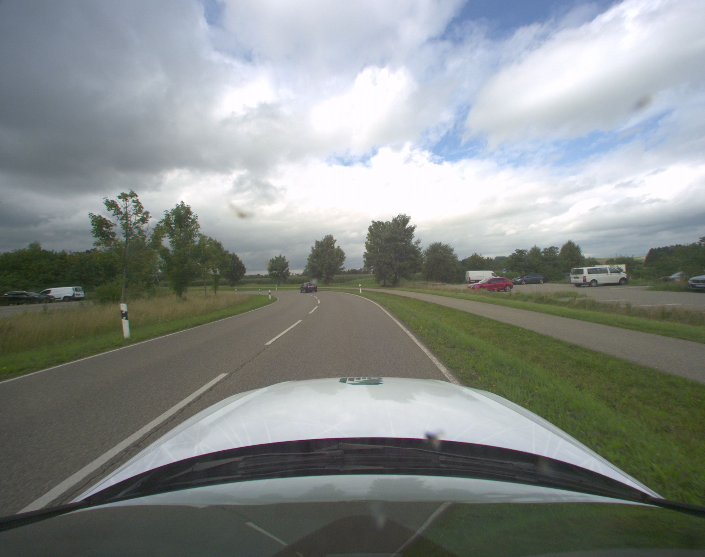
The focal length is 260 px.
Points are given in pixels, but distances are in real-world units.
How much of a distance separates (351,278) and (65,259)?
181 ft

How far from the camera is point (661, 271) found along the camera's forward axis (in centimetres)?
2424

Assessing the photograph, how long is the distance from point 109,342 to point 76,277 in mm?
47673

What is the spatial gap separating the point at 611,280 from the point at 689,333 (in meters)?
25.0

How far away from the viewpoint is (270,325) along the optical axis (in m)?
9.07

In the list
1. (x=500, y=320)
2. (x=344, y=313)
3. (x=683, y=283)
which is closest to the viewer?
(x=500, y=320)

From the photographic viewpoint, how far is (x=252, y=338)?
23.0 feet

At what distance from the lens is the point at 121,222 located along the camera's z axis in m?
13.9

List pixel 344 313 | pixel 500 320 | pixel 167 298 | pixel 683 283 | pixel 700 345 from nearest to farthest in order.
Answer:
1. pixel 700 345
2. pixel 500 320
3. pixel 344 313
4. pixel 683 283
5. pixel 167 298

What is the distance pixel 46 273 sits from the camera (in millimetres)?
37925

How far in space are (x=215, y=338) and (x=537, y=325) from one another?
10012 millimetres

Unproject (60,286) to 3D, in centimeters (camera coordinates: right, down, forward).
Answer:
(-4182, 129, 3720)

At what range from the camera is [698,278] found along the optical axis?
1699 cm

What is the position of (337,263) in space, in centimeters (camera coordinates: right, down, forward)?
(-440, -279, 5694)

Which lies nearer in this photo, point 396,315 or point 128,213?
point 396,315

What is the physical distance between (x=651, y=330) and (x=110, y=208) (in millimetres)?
23000

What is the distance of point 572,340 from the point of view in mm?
6753

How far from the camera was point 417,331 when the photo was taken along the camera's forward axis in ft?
24.5

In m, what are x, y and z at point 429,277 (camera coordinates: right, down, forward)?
(14.23, 0.15, 52.48)

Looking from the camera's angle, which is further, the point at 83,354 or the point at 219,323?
the point at 219,323

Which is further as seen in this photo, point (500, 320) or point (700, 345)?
point (500, 320)

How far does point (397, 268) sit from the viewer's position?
38.5 metres

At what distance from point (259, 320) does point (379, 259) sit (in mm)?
29598
